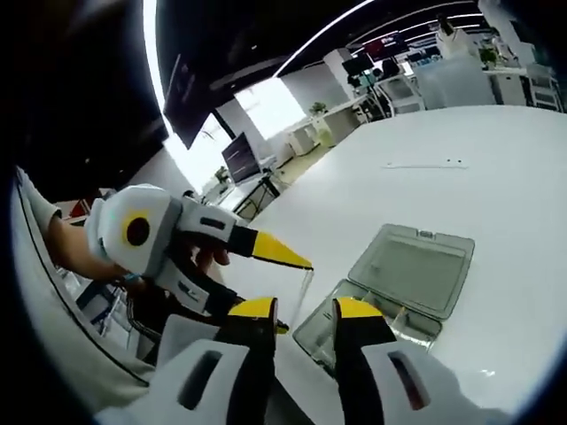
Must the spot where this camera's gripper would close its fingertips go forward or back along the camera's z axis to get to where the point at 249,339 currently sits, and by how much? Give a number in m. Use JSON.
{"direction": "back", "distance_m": 0.064}

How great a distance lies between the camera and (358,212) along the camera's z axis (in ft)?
1.45

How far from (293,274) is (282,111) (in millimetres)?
4989

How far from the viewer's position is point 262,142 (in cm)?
441.5

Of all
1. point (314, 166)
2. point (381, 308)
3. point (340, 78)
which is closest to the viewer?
point (381, 308)

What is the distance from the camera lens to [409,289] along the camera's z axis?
0.21 m

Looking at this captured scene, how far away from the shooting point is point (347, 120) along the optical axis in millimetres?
3844

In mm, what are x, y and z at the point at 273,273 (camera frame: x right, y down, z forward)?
(-61, 144, 447)

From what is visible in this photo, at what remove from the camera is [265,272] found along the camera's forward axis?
0.47 meters

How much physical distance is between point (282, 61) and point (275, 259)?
5.21 meters

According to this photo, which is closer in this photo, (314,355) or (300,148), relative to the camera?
(314,355)

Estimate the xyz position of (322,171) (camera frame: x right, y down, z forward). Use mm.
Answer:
(108, -199, 822)

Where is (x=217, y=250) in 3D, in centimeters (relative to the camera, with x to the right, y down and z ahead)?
(-8.0, 3.4, 17.0)

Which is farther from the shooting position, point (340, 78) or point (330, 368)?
point (340, 78)

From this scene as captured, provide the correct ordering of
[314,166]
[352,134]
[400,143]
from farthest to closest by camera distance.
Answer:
[352,134] → [314,166] → [400,143]

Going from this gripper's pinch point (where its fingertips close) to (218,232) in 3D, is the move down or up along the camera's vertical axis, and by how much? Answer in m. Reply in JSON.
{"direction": "up", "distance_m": 0.041}

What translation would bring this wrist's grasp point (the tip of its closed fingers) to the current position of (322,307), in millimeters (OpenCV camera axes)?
(23, 76, 115)

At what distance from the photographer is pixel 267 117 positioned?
4.32 m

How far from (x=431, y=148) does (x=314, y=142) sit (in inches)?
178.44

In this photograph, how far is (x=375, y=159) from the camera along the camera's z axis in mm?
610

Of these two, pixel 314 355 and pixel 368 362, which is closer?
pixel 368 362

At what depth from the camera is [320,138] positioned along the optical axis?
4078 millimetres

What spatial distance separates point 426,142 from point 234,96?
4.83 meters

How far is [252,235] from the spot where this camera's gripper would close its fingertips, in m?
0.06

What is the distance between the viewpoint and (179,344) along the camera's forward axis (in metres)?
0.20

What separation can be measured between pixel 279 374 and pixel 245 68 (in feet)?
15.61

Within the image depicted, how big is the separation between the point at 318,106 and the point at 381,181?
4.31 meters
